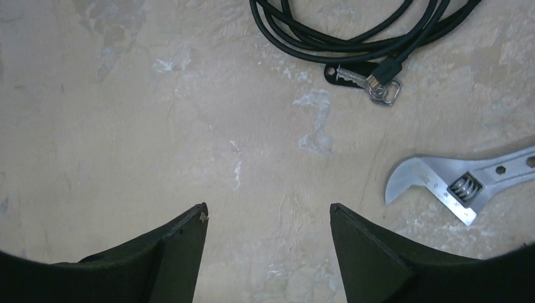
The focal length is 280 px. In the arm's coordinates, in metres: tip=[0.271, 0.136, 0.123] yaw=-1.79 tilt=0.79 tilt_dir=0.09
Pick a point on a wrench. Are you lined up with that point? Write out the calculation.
Wrench: pixel (435, 182)
Spot straight below the gripper: (305, 175)
Error right in the picture ≈ 0.104 m
Error up in the picture ≈ 0.001 m
Picture right, in the arm's axes = (cos(yaw), sin(yaw)) = (cos(-1.79), sin(-1.79)) = (-0.217, -0.976)
Picture up, in the arm's axes = (-sin(yaw), cos(yaw)) = (0.976, -0.217)
Move = error right × picture right + error up × picture up = 0.104 × (-0.217, -0.976) + 0.001 × (0.976, -0.217) = (-0.022, -0.102) m
New position = tip + move = (0.271, 0.136) + (-0.022, -0.102) = (0.249, 0.034) m
Length of the move = √((-0.022)² + (-0.102)²) = 0.104 m
Lined up (within 0.02 m)? 0.104 ≥ 0.02, so no
